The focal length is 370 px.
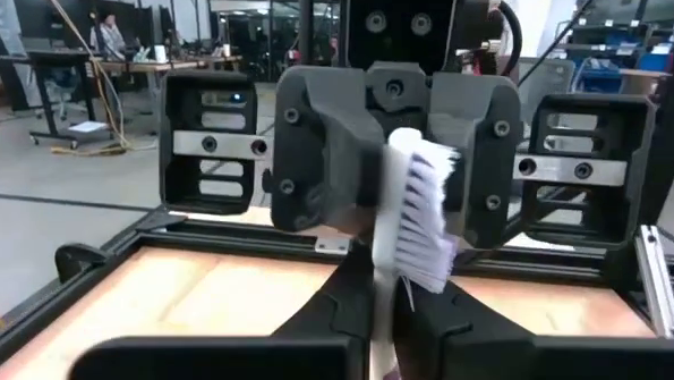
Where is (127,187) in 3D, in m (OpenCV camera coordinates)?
(-1.742, -0.018, 3.052)

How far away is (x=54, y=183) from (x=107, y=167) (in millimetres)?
473

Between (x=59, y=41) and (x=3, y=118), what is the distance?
6.593 feet

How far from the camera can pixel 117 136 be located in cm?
423.0

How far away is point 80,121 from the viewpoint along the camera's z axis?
4499 millimetres

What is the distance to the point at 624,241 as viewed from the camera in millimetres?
135

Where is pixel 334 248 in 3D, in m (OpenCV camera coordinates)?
(-0.003, 0.090, 0.560)

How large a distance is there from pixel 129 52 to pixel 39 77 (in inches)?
37.18

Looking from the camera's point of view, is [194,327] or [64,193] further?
[64,193]

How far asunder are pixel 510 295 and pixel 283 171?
0.474m

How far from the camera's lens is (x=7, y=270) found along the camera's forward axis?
6.406 feet

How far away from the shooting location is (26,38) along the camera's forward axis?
364.3 cm

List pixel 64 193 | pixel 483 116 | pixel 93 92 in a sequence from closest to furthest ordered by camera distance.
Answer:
pixel 483 116 < pixel 64 193 < pixel 93 92

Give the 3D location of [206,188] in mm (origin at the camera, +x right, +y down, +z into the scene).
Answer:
(-57, 0, 162)

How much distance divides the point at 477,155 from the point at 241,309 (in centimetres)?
40.5

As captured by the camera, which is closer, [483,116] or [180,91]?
[483,116]

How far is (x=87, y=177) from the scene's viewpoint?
10.606 ft

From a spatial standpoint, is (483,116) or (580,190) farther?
(580,190)

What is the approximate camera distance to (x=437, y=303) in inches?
2.74

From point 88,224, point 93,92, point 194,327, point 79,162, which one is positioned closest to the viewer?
point 194,327

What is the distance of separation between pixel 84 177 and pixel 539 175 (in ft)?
12.653

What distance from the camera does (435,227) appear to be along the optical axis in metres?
0.077

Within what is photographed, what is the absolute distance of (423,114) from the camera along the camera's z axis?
14.5 centimetres
